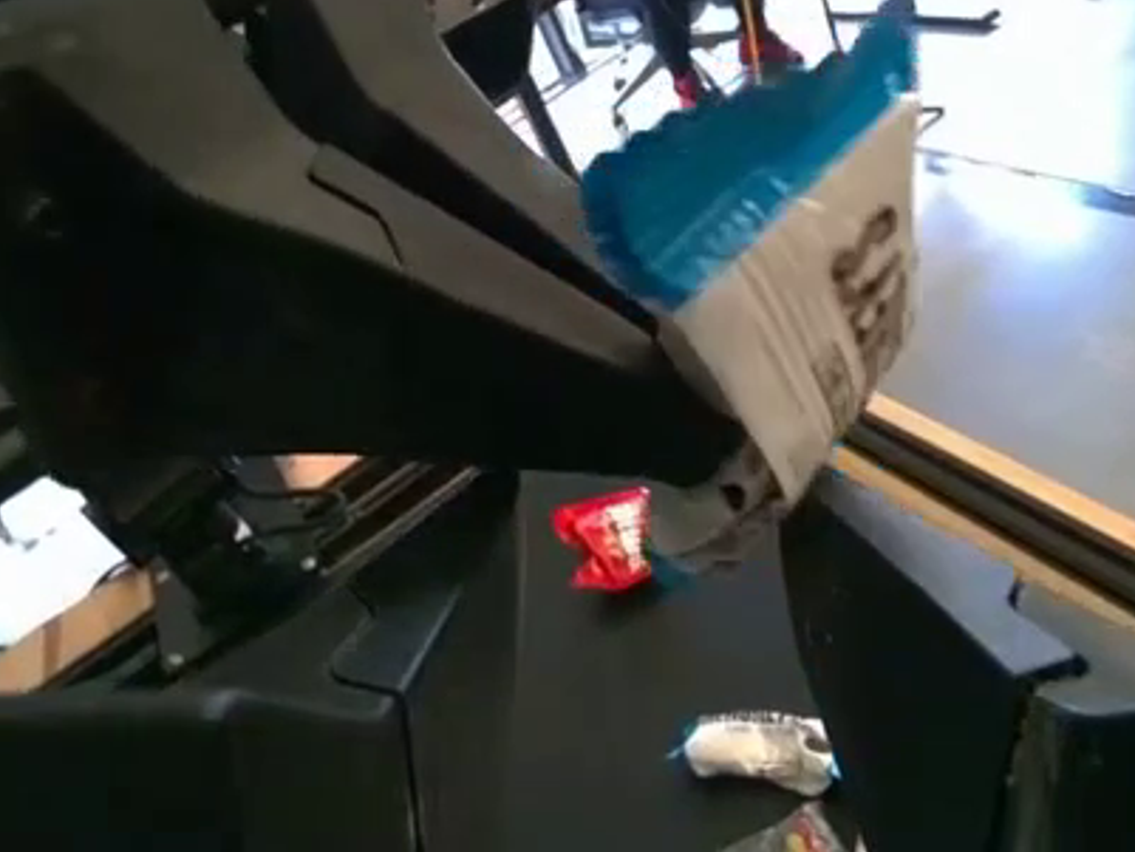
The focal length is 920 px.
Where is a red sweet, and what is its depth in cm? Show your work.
Position in the image: (609, 539)
Opposite edges: (601, 496), (601, 593)
Apparent size = 593 - 496 = 97 px
True size ~ 6.2 cm
Distance from the camera = focal length * true size / apparent size = 920 * 6.2 / 97 = 58.8 cm
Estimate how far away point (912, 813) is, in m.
0.07
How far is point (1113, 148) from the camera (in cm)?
217.3
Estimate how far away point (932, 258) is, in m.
2.13
